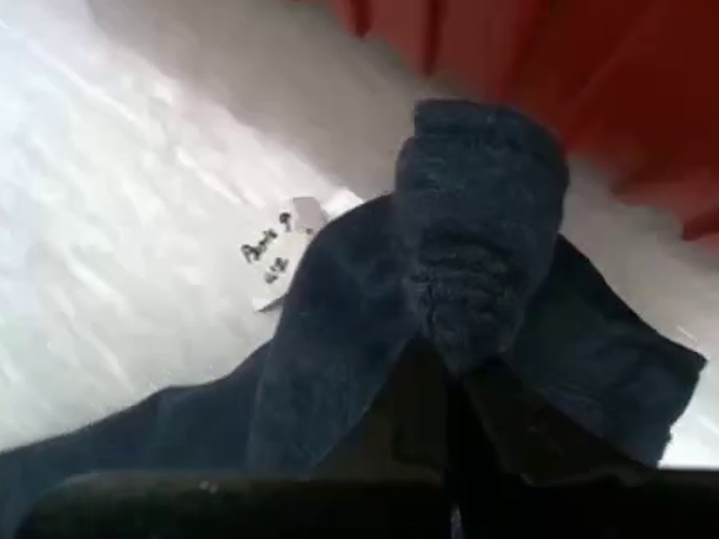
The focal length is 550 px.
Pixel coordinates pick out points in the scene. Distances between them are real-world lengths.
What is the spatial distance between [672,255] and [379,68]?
0.505 feet

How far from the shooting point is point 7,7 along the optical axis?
0.901 ft

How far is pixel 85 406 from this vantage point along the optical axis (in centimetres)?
24.4

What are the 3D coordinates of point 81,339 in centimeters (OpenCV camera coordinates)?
(-12.3, 3.1, 24.7)

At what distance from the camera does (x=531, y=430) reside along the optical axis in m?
0.065

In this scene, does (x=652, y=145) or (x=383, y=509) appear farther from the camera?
(x=652, y=145)

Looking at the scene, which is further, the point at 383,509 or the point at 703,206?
the point at 703,206

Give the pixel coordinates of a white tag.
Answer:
(276, 250)

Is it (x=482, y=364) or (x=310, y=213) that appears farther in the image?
(x=310, y=213)

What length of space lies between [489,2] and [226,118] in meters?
0.136

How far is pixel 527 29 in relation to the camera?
0.538 ft

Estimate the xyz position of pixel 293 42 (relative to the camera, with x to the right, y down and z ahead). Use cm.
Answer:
(-3.0, -10.6, 25.6)

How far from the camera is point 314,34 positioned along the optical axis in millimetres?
256

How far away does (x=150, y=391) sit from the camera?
0.241m

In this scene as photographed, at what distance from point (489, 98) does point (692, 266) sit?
0.369 ft

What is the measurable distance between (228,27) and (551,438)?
254mm

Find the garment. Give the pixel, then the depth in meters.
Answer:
(480, 229), 0.115 meters

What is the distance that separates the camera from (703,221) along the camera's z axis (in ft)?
0.665

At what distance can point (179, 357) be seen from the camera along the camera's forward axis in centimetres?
24.2

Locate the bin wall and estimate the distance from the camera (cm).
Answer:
(657, 78), 14.6 cm
